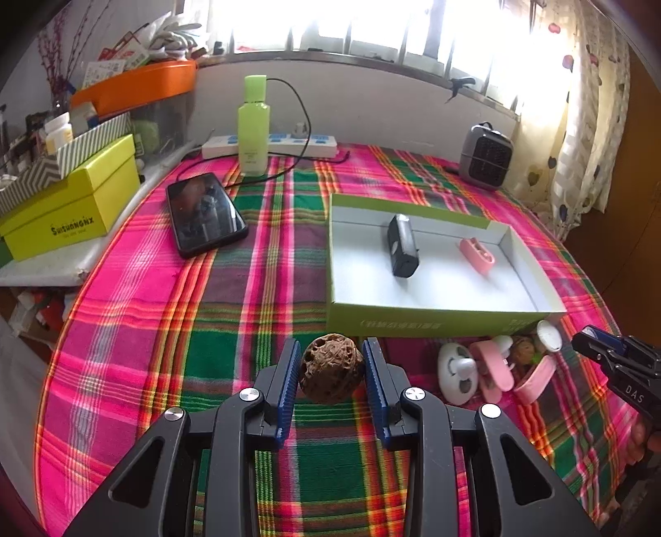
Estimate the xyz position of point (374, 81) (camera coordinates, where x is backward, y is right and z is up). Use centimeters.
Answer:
(-48.0, 10.9, 48.9)

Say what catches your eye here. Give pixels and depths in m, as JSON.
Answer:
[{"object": "pink clip", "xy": [477, 254], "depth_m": 0.240}, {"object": "walnut", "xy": [331, 369], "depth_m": 0.099}, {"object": "shallow green-and-white box", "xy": [413, 324], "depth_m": 0.167}, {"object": "small grey heater", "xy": [486, 155], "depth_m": 0.403}, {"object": "phone", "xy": [205, 215], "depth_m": 0.246}, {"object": "power strip", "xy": [274, 146], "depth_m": 0.398}]

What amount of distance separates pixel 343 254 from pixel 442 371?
138mm

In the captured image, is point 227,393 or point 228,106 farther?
point 228,106

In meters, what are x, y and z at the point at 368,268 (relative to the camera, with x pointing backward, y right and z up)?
(-0.228, 0.034, 0.011)

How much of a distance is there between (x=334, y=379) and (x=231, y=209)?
0.228 m

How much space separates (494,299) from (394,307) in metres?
0.143

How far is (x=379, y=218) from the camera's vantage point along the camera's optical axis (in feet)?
0.884

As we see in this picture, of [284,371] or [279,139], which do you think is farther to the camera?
[279,139]

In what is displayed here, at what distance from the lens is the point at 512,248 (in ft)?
0.866

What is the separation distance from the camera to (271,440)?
0.208 feet

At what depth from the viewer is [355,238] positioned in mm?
257

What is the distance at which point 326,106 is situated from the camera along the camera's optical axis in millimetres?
519

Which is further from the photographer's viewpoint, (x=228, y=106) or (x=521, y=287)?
(x=228, y=106)

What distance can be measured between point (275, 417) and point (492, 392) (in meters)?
0.160

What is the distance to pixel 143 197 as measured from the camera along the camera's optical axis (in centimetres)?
29.2

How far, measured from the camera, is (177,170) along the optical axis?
362 mm

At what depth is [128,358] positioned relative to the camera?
0.138m
